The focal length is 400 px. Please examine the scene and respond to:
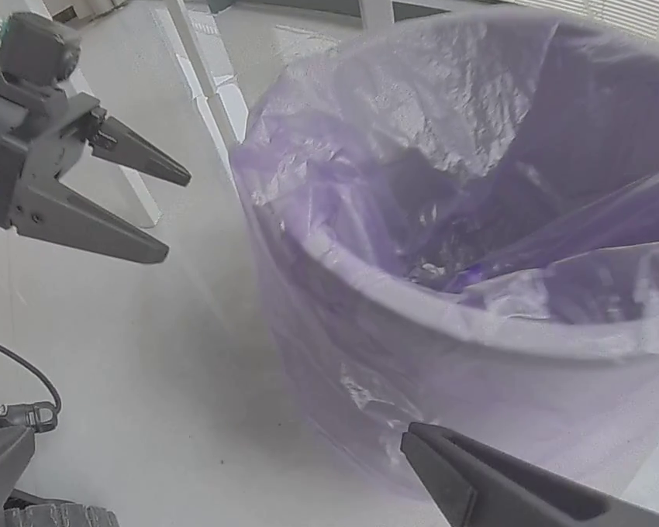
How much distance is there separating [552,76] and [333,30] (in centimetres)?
76.8

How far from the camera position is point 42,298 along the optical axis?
0.467 m

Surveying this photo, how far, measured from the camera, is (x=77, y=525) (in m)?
0.203

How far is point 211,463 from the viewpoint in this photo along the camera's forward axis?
0.311m

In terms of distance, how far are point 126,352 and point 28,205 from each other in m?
0.272

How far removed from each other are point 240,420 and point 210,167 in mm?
388

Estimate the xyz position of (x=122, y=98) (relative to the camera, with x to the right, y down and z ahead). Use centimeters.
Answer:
(-50.1, -41.7, 86.0)

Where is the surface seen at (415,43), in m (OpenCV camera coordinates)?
(0.057, -0.126, 0.224)

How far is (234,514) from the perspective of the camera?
283 mm

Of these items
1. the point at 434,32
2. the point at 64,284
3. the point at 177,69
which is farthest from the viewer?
the point at 177,69

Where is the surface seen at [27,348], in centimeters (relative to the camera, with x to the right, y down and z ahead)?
(-37.8, 11.9, 41.6)

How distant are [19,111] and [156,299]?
1.001 feet

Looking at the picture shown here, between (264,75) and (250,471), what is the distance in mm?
719

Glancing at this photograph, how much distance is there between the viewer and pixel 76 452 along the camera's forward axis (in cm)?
32.5

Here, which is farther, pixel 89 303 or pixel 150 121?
pixel 150 121

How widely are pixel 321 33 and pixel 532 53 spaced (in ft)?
2.484

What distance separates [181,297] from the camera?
1.410ft

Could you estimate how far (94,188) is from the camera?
0.601 metres

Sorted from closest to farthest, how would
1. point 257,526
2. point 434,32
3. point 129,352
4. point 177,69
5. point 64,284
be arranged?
1. point 434,32
2. point 257,526
3. point 129,352
4. point 64,284
5. point 177,69

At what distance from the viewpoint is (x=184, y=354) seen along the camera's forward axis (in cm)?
38.2

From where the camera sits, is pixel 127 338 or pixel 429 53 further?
pixel 127 338

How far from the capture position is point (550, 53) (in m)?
0.214

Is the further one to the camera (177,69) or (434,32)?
(177,69)
